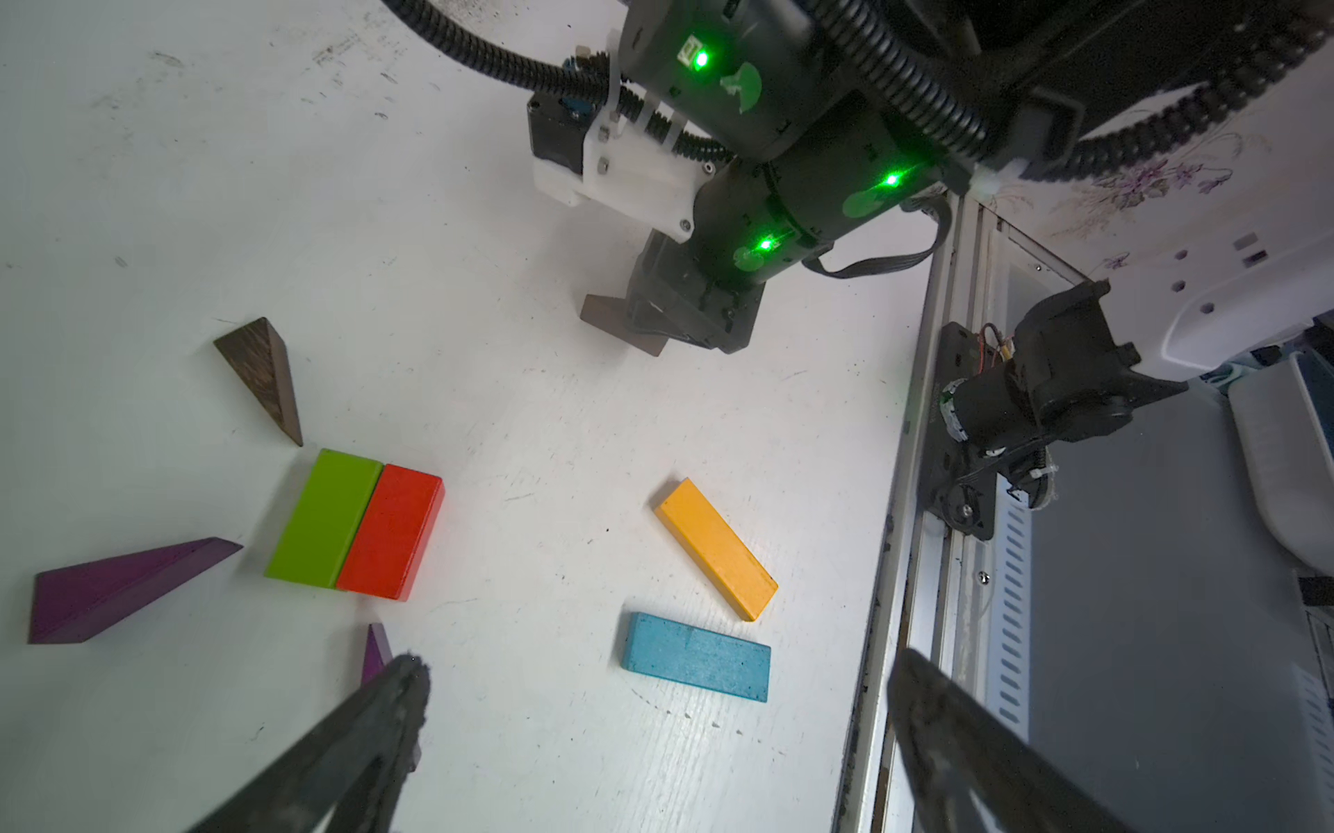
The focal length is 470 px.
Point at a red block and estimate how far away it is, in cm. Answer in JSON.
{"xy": [394, 533], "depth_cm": 23.6}
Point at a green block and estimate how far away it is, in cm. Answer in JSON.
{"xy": [324, 517], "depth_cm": 22.9}
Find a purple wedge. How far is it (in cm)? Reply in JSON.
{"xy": [119, 586], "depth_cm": 19.7}
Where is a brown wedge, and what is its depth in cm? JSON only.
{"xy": [265, 374], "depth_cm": 24.8}
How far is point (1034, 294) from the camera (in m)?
0.552
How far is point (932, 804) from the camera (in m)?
0.082
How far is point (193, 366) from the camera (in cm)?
26.0
